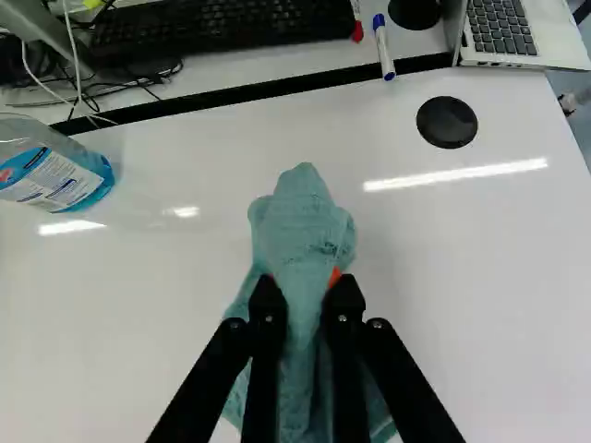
Q1. What's the distance from my viewpoint to the towel? A rough figure will do.
A1. It's roughly 14 centimetres from the lens.

Q2. What's the distance from my viewpoint to the keyboard? A rough figure will do.
A2. It's roughly 35 centimetres from the lens.

Q3. What's the distance from my viewpoint to the black round cap? A rough figure will do.
A3. It's roughly 33 centimetres from the lens.

